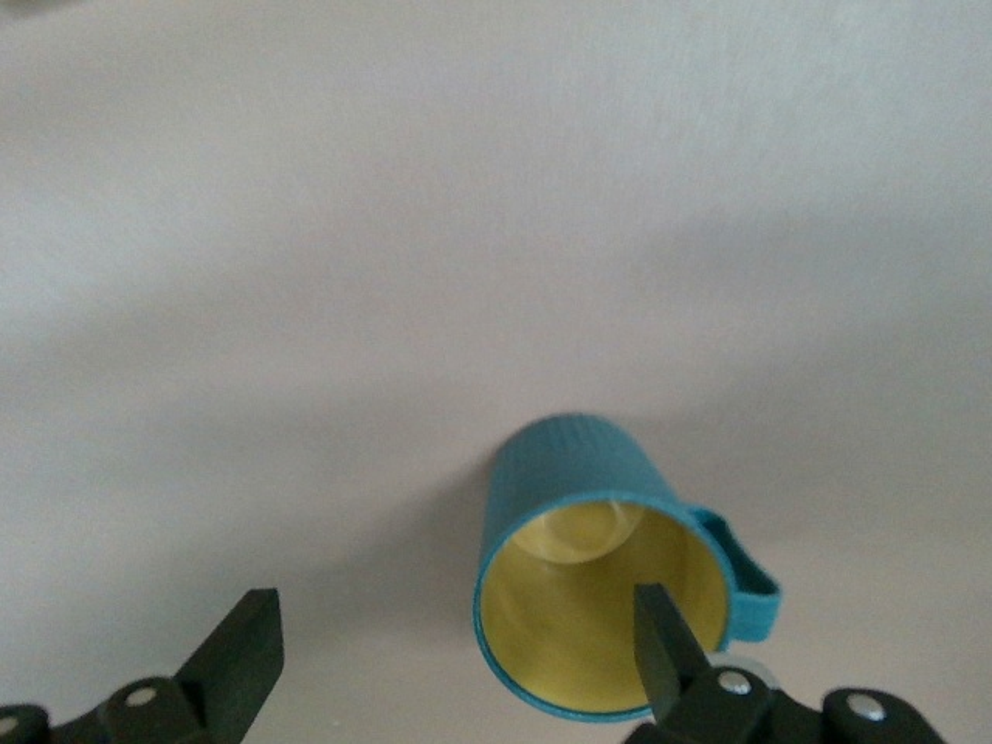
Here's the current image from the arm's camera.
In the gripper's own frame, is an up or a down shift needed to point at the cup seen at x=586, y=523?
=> To aim directly at the cup seen at x=586, y=523, the end effector must shift, in its own frame, down.
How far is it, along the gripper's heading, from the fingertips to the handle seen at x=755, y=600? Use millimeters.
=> 35 mm forward.
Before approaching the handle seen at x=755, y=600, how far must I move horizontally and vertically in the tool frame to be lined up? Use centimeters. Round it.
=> Shift 10 cm to the right and 2 cm down.
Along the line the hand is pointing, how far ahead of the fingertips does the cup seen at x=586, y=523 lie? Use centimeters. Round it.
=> The cup seen at x=586, y=523: 11 cm.
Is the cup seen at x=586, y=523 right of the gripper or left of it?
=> That's right.
